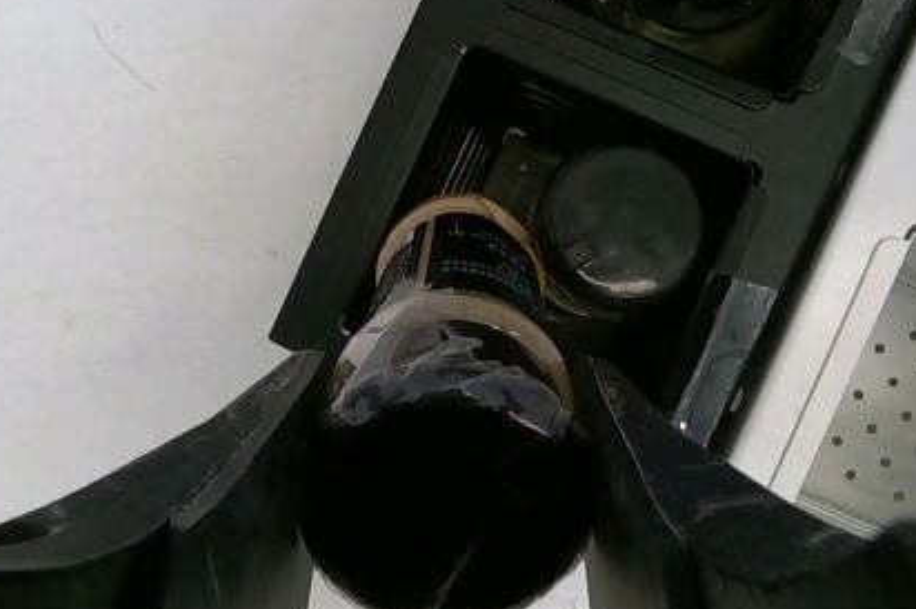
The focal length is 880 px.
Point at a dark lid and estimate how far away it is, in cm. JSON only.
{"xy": [619, 234], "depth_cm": 20.3}
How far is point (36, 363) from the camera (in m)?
0.363
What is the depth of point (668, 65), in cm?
20.3
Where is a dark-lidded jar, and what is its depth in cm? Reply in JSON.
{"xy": [445, 467], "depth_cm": 11.6}
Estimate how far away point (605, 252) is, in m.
0.203
